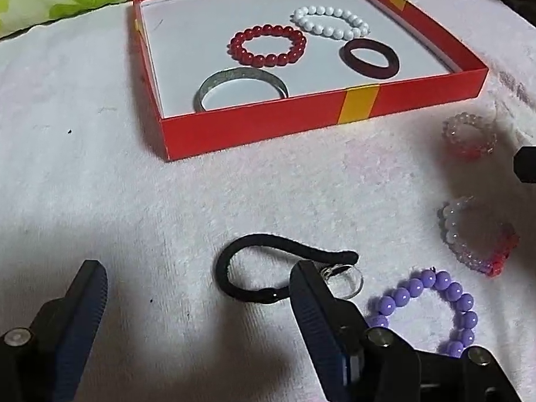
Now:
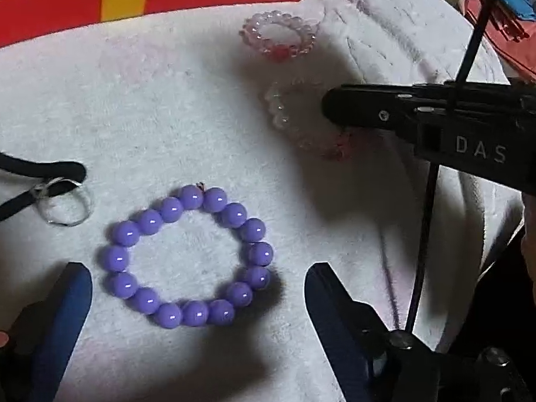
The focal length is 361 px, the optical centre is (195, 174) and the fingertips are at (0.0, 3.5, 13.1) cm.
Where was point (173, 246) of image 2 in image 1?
[413, 315]
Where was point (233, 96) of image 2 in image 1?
[444, 195]
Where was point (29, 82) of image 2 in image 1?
[289, 178]
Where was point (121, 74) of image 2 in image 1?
[364, 175]
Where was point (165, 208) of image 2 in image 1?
[412, 286]
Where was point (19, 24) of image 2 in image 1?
[274, 125]
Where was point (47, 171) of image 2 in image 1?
[333, 258]
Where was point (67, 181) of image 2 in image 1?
[346, 266]
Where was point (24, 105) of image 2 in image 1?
[290, 199]
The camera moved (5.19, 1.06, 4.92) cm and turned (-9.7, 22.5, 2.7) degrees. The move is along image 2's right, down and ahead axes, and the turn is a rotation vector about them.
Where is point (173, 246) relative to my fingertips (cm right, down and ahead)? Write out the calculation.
Same point in image 1: (413, 315)
Lens distortion: too large to triangulate
Depth ≈ 13.1 cm
Right of the camera = (x − centre x) × depth / focal length = (173 − 195) × 13.1 / 361 = -0.8 cm
Down from the camera = (y − centre y) × depth / focal length = (246 − 174) × 13.1 / 361 = 2.6 cm
From the fingertips = (right, down, depth) − fingertips = (-0.8, 2.6, 13.1) − (0.0, 3.5, 13.1) = (-0.8, -0.9, 0.0) cm
Between the fingers? yes
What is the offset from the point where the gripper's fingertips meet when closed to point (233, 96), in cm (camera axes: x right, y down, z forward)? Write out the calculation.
Same point in image 1: (444, 195)
Lens distortion: too large to triangulate
Depth ≈ 17.1 cm
Right of the camera = (x − centre x) × depth / focal length = (233 − 195) × 17.1 / 361 = 1.8 cm
Down from the camera = (y − centre y) × depth / focal length = (96 − 174) × 17.1 / 361 = -3.7 cm
From the fingertips = (right, down, depth) − fingertips = (1.8, -3.7, 17.1) − (0.0, 3.5, 13.1) = (1.8, -7.2, 4.0) cm
Between the fingers? no
